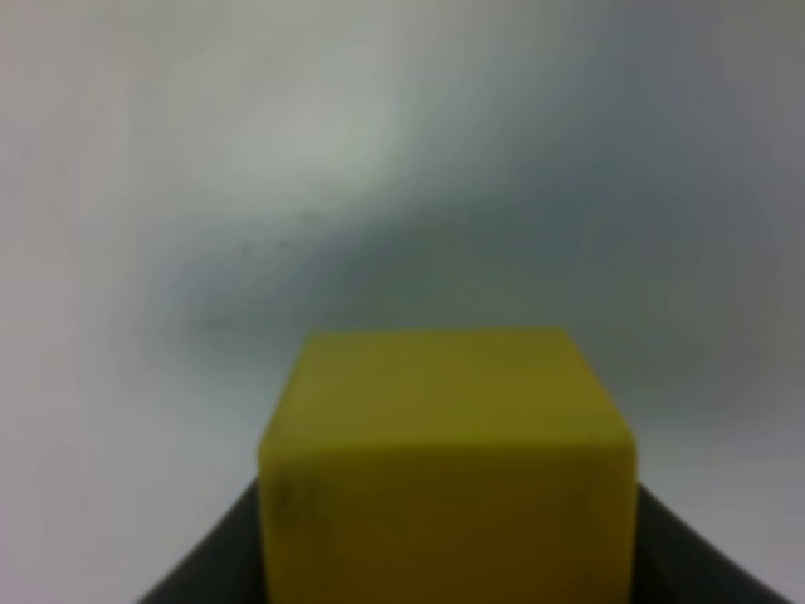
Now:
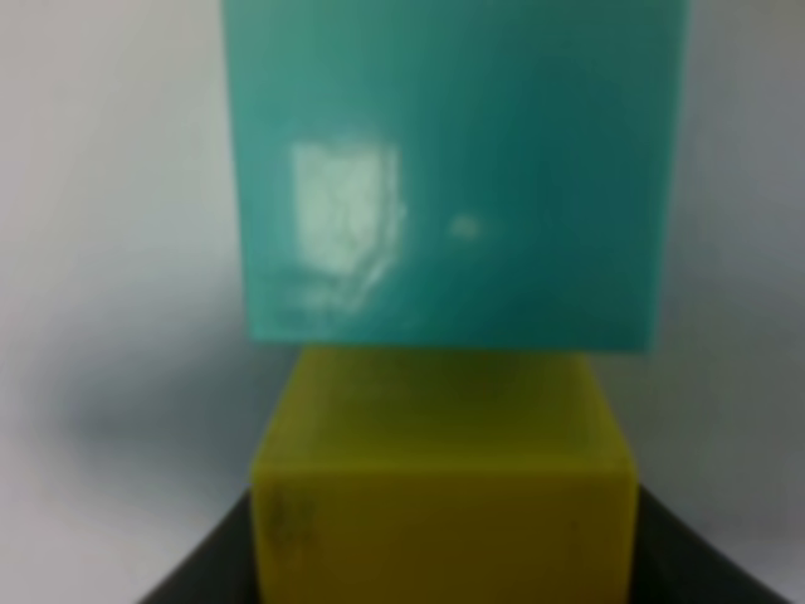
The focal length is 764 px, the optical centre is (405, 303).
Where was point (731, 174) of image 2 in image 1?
out of view
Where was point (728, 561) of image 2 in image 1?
on the gripper
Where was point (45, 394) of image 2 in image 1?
out of view
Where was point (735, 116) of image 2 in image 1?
out of view
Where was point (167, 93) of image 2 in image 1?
out of view
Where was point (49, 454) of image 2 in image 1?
out of view
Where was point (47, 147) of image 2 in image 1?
out of view
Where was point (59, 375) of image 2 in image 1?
out of view
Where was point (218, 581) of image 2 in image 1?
on the gripper
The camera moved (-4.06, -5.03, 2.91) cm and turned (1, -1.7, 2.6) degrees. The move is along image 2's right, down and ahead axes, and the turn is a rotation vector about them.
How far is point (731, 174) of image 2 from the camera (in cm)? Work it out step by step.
In image 1: out of view, so can't triangulate
Estimated depth ≈ 10.5 cm
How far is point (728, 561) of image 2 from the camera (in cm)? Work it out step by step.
In image 1: it moves with the camera, so can't triangulate
Estimated depth ≈ 9.9 cm
